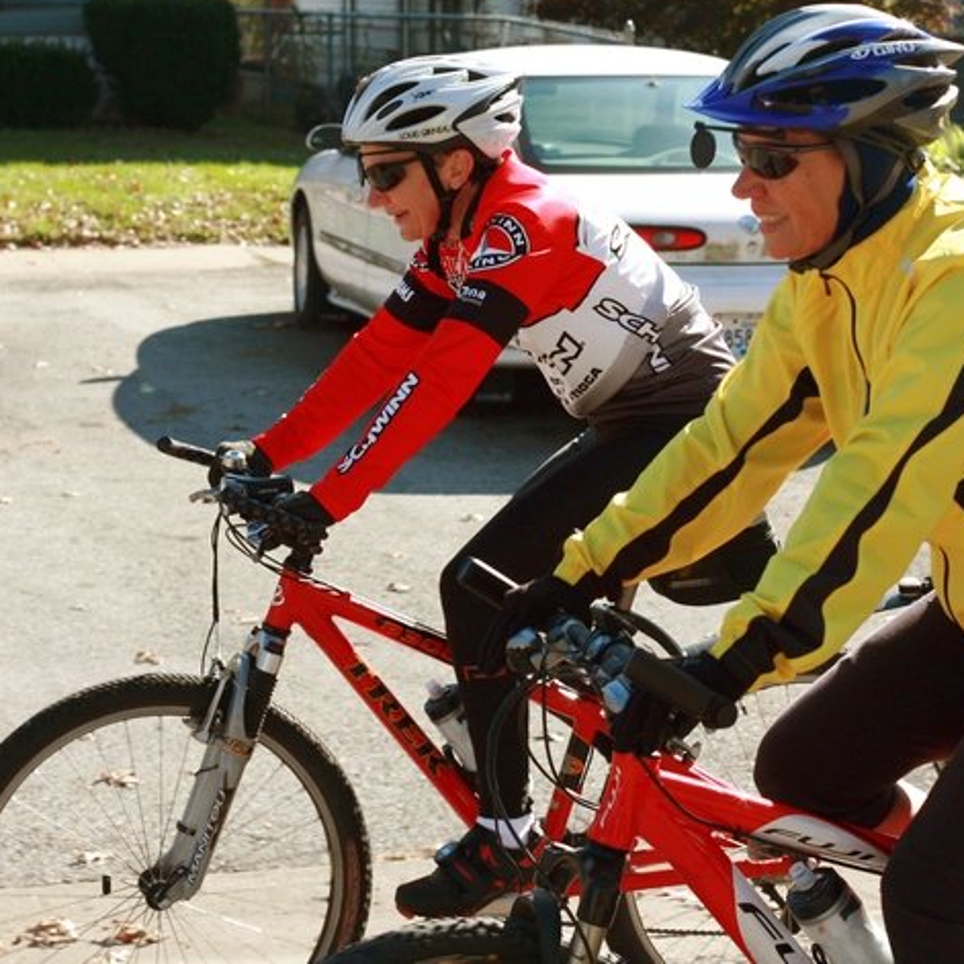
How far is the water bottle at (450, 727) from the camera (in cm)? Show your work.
Edge pixels: (448, 682), (467, 772)
Real size ≈ 18.6 cm
Size in pixels = sqrt((467 - 448)^2 + (772 - 682)^2) = 92 px
Focal length ≈ 2340 px
Distance = focal length * real size / size in pixels = 2340 * 18.6 / 92 = 473.1 cm
